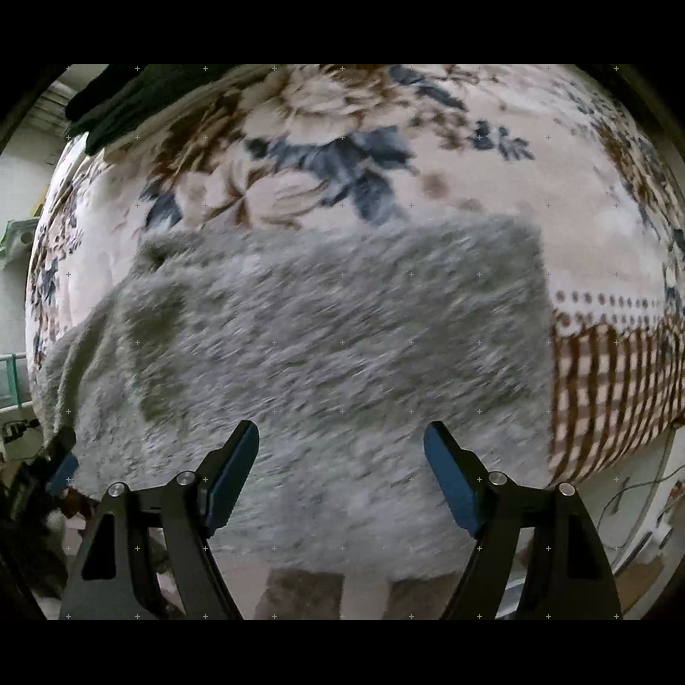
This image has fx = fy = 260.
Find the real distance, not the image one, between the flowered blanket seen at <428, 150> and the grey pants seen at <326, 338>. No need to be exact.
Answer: 217mm
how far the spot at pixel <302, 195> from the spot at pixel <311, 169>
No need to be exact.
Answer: 30mm
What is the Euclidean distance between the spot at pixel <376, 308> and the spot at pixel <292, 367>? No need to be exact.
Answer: 82mm
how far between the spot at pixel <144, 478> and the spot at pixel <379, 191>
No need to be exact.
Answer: 407mm
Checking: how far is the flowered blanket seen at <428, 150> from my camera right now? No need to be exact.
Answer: 195mm
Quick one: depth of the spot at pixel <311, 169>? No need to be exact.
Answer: 212mm
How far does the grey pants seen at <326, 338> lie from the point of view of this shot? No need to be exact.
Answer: 206mm
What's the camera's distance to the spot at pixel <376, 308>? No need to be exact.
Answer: 203mm
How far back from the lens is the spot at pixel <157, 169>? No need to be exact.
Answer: 224mm
